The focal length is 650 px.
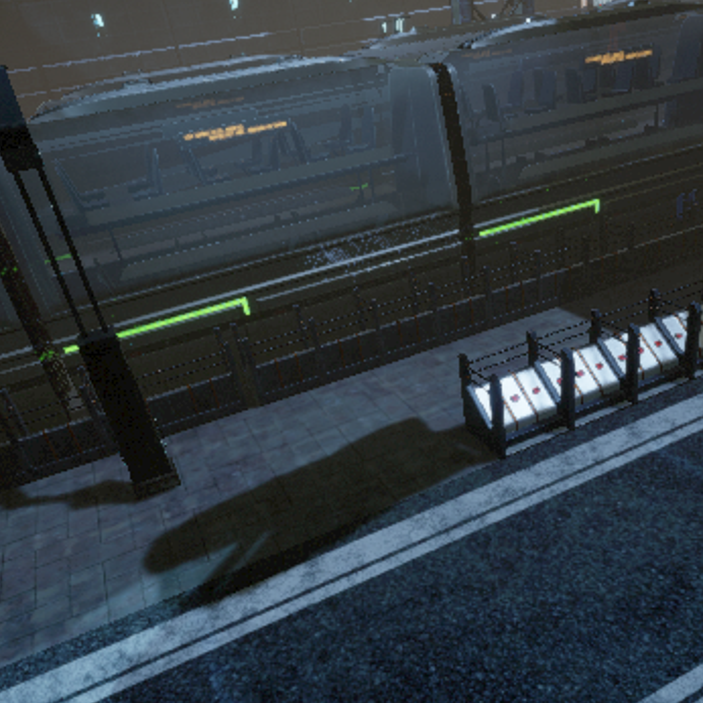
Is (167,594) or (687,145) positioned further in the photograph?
(687,145)

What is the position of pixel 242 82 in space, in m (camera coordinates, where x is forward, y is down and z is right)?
(12.43, -4.72, -1.85)

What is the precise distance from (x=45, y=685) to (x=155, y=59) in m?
31.4

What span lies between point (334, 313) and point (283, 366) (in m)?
2.18

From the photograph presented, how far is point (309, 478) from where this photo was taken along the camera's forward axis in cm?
948

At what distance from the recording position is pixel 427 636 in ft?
21.3

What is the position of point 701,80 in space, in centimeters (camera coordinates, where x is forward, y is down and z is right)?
(1505, -620, 816)

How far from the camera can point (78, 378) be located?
1204cm

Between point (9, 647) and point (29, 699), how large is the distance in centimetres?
97

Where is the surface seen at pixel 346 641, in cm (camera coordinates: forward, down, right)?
(665, 309, -4)

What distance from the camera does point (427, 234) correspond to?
13.6 m

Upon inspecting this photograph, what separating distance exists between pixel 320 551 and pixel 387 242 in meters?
7.14

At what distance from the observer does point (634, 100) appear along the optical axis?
14574mm

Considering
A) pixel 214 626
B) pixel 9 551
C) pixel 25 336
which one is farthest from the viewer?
pixel 25 336

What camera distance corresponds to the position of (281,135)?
44.7ft

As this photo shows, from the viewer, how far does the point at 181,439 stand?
11.2m

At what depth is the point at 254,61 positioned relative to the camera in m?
18.8

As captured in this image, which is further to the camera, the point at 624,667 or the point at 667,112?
the point at 667,112

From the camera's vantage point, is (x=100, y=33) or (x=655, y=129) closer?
(x=655, y=129)

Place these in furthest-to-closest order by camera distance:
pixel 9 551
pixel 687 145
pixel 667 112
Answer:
pixel 667 112 → pixel 687 145 → pixel 9 551

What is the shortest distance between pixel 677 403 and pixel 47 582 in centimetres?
919

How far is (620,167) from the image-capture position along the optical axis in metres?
14.7

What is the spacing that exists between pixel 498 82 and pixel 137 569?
58.9ft
